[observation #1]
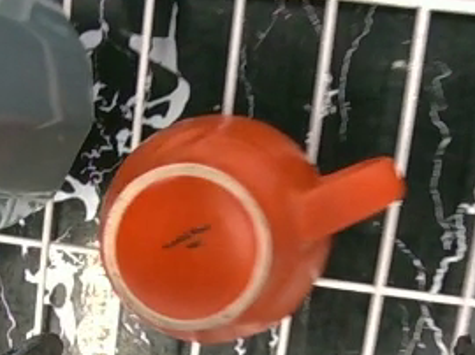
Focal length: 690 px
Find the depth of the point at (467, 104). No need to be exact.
10 inches
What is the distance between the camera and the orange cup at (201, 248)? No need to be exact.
6 inches
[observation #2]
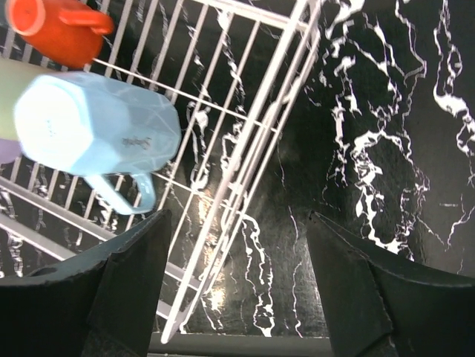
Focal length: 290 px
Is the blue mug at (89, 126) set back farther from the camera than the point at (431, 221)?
no
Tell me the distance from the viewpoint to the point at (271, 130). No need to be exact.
12 inches
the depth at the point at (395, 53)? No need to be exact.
11 inches
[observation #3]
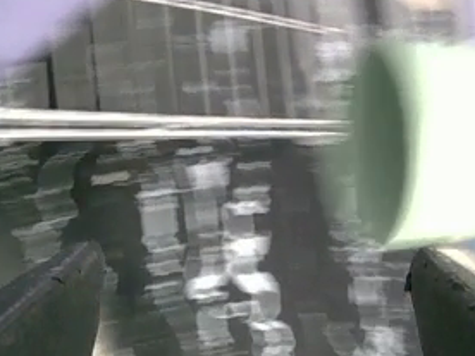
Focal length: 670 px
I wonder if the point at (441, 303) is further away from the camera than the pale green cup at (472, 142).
no
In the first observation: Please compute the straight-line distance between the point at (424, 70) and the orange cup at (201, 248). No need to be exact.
5 inches
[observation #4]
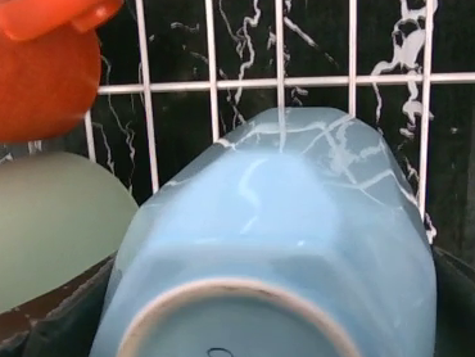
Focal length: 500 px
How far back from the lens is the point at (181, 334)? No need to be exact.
3 inches
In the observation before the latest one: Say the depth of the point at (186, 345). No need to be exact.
18 inches
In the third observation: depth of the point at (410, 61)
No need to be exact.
9 inches
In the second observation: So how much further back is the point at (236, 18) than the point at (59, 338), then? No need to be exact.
10 inches
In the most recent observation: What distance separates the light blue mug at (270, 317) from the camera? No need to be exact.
3 inches
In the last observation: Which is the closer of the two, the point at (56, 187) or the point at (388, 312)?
the point at (388, 312)
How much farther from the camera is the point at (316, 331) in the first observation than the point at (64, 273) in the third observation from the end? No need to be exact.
7 inches
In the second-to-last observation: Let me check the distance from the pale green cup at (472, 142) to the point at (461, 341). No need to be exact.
4 inches
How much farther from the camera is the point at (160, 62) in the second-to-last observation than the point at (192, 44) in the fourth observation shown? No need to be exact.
9 inches
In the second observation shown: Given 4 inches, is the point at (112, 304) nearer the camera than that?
yes
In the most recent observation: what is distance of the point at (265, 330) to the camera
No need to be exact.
3 inches
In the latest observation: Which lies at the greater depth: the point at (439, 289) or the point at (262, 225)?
the point at (439, 289)
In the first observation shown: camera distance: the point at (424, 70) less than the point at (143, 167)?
no
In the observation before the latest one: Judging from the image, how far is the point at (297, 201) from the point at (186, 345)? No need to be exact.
6 inches
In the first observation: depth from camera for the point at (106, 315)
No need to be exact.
10 inches
